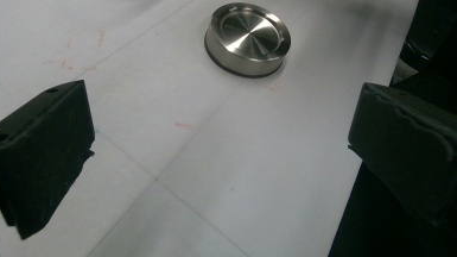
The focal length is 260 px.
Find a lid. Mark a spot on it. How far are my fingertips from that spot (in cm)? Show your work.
Where the fingertips would meet: at (216, 103), depth ≈ 10.8 cm
Lid: at (247, 38), depth ≈ 21.5 cm
Ahead = object depth - fingertip depth = 21.5 - 10.8 = 10.7 cm
Right of the fingertips ≈ 3.0 cm
Down from the fingertips ≈ -5.9 cm
Distance = √(ahead² + right² + down²) = √(10.7² + 3.0² + (-5.9)²) = 12.6 cm
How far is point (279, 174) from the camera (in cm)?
17.5
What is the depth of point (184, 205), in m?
0.15
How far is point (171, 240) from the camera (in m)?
0.14
